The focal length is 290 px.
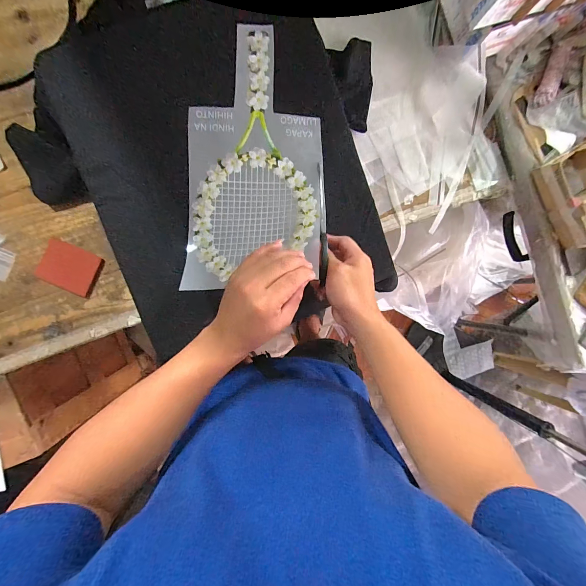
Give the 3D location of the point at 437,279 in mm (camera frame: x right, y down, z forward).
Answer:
(501, -47, 997)

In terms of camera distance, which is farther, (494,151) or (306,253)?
(494,151)

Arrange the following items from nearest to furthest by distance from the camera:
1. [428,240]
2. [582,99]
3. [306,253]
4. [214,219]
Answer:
[306,253]
[214,219]
[582,99]
[428,240]

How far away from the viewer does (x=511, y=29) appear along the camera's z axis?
19.54 inches

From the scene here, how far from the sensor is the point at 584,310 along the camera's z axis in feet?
1.978

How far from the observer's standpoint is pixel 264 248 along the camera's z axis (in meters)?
0.345

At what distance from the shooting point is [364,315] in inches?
13.16

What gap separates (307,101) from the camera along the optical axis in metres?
0.427

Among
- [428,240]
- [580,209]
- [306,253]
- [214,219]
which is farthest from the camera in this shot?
[428,240]

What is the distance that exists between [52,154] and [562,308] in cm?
103.1

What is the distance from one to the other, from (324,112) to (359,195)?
133 millimetres

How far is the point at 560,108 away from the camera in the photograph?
0.585 m

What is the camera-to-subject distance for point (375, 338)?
0.334 meters

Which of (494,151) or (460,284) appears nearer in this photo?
(494,151)

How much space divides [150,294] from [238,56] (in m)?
0.367

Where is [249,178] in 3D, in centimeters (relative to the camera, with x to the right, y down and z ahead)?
(-6.5, -17.0, 42.5)

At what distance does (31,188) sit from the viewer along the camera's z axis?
0.503 meters

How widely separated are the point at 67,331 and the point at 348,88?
689 mm

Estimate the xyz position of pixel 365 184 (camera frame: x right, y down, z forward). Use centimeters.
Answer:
(11.2, -16.9, 44.8)

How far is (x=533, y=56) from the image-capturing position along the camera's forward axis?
577mm

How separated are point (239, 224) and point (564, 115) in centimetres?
70.5

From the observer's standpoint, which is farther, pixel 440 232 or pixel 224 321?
pixel 440 232

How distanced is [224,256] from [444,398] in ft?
1.046
